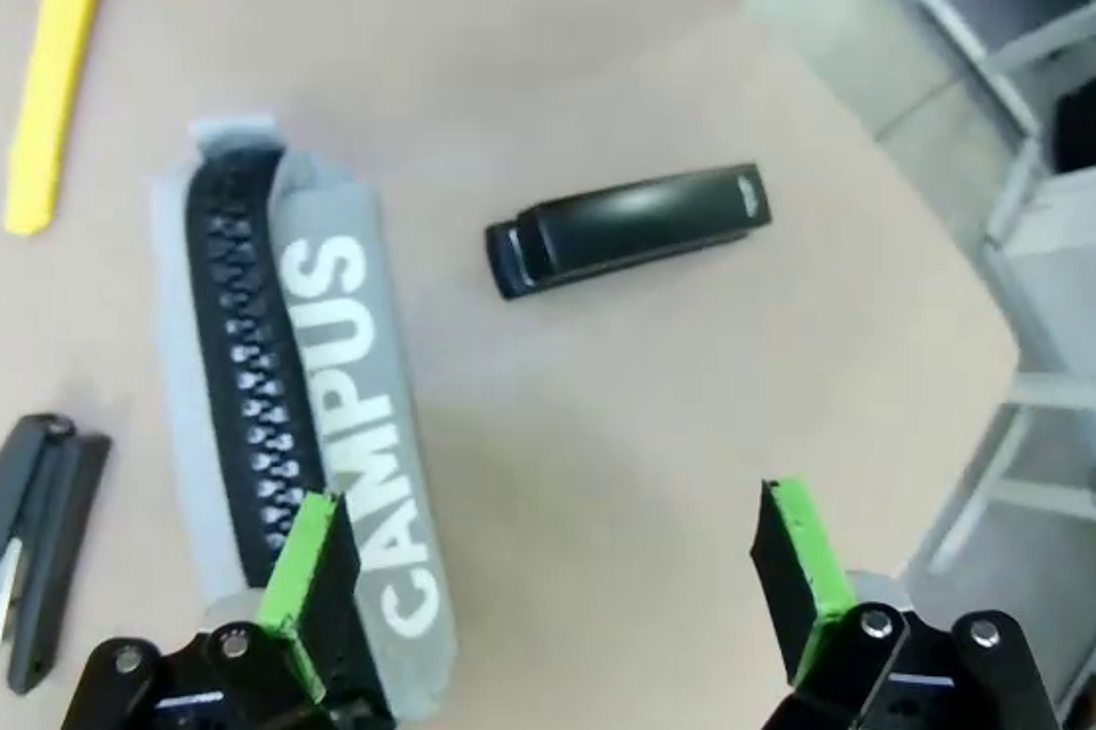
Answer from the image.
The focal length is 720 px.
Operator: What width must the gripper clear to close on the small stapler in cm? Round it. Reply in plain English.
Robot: About 3 cm.
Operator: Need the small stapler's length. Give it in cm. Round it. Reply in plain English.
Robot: Somewhere around 12 cm.
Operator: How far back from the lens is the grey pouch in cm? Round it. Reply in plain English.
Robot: Approximately 20 cm.
